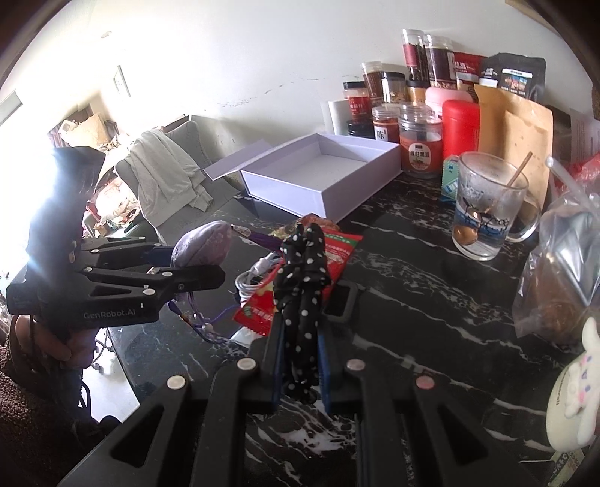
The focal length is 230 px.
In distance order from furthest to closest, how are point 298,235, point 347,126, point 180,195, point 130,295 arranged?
point 180,195 → point 347,126 → point 298,235 → point 130,295

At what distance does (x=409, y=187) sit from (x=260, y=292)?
1.062 ft

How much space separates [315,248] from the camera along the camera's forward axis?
0.13 meters

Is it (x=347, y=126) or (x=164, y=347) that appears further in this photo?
(x=347, y=126)

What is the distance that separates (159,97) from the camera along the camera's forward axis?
1.03 metres

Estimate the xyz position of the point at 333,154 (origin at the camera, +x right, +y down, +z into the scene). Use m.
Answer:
(0.086, -0.253, 0.516)

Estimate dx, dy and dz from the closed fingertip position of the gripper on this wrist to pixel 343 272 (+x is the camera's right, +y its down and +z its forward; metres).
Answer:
(0.052, -0.020, 0.137)

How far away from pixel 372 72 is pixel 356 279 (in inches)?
20.82

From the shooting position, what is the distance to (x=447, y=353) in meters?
0.17

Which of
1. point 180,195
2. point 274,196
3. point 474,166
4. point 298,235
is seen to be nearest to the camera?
point 298,235

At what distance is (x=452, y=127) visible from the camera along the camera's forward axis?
0.873ft

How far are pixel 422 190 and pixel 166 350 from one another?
1.517 feet

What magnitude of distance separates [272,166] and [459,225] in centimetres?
39.0

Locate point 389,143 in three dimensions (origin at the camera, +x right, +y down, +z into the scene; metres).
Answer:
(0.178, -0.224, 0.384)

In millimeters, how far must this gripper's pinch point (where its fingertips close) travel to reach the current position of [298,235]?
50

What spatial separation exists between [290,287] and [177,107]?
1.48 meters

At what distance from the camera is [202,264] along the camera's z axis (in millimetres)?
147

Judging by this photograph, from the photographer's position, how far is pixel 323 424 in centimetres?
15.5

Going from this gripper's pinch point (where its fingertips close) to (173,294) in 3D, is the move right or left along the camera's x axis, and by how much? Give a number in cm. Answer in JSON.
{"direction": "left", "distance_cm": 7.2}

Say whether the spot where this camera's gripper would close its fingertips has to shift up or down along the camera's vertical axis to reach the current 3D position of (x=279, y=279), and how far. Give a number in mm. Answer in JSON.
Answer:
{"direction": "up", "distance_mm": 26}

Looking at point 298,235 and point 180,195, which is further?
point 180,195

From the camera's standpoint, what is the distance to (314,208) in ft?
1.05

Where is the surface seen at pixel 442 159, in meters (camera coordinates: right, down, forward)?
(0.269, -0.186, 0.340)

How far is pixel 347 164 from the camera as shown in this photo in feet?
1.54

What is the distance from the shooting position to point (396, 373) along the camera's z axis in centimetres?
17.1

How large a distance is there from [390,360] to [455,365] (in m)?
0.06

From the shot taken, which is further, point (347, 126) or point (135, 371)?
point (347, 126)
